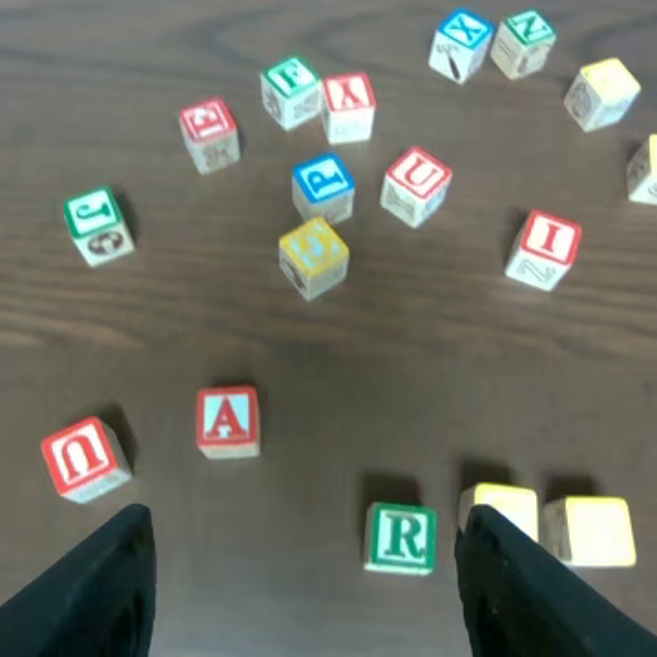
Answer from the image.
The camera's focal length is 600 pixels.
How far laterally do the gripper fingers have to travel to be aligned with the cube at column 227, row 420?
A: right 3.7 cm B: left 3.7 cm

B: left 3.7 cm

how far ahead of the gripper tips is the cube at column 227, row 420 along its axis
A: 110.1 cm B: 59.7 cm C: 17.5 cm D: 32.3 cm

C: 17.5 cm

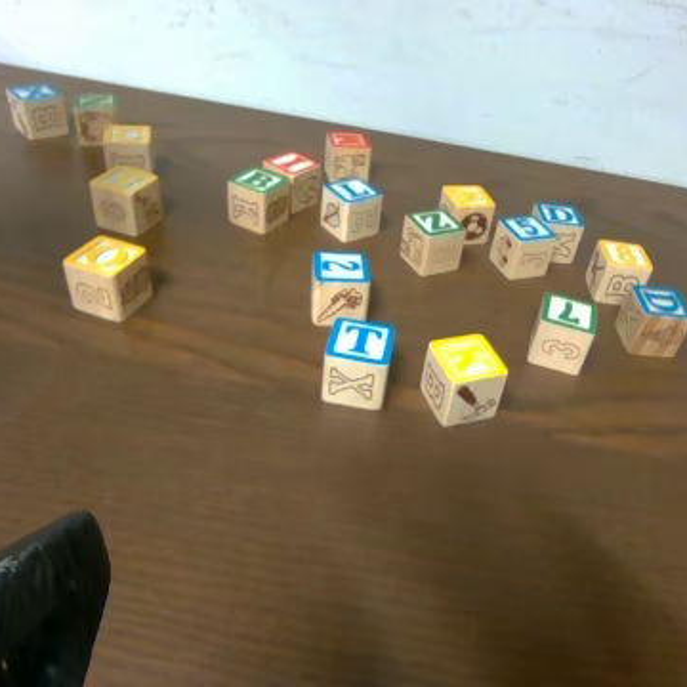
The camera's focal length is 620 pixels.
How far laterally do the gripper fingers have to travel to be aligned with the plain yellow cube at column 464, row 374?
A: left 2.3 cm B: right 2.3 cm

B: right 2.3 cm

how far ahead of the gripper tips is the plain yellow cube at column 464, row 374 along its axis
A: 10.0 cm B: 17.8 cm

B: 17.8 cm

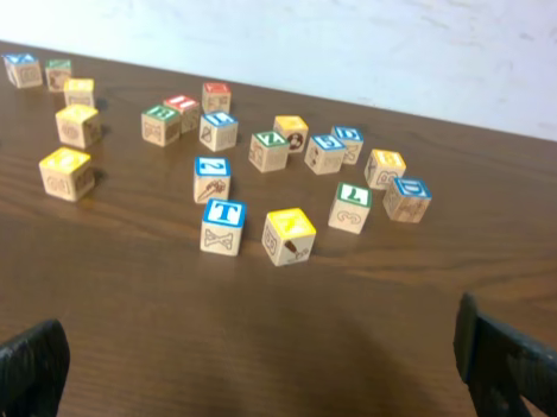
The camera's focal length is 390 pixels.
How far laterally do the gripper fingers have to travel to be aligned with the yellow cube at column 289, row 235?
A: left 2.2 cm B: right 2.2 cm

B: right 2.2 cm

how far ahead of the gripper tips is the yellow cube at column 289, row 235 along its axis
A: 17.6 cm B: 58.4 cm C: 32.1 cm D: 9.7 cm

A: 17.6 cm

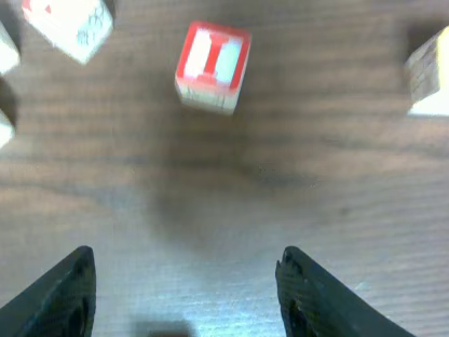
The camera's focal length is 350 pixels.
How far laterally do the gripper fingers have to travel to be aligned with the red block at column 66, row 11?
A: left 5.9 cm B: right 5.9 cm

A: left 5.9 cm

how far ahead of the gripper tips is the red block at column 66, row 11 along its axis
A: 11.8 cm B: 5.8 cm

A: 11.8 cm

